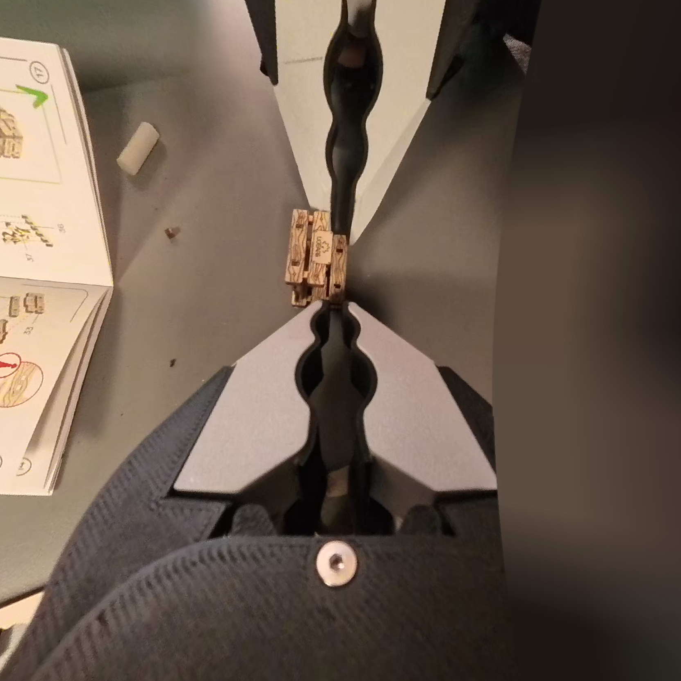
Find the distance between the open instruction booklet at column 11, row 242 and point column 5, row 331.
a: 41 mm
b: 377 mm
c: 180 mm
d: 86 mm
-> a
Can you estimate how far point column 109, row 60 is from the white cylinder at column 139, row 148?
a: 17 mm
b: 78 mm
c: 37 mm
d: 167 mm
-> b
Estimate depth: the open instruction booklet at column 11, row 242.
a: 260 mm
b: 143 mm
-> b
Depth difference? point column 490, row 148 vs. the white cylinder at column 139, row 148.
a: 28 mm
b: 5 mm
c: 9 mm
d: 16 mm
-> a
Which is closest to the camera between point column 109, row 60 and point column 390, row 342?
a: point column 109, row 60
b: point column 390, row 342
-> b
What depth would a depth sensor at the camera report for point column 21, row 262?
a: 148 mm
b: 84 mm
-> a
Tell me how far into the scene point column 316, row 331 sits, measured from the camera.
a: 82 mm
b: 58 mm
c: 116 mm
d: 165 mm
-> c
What depth does the camera see point column 5, row 331 at?
a: 221 mm
b: 133 mm
-> b
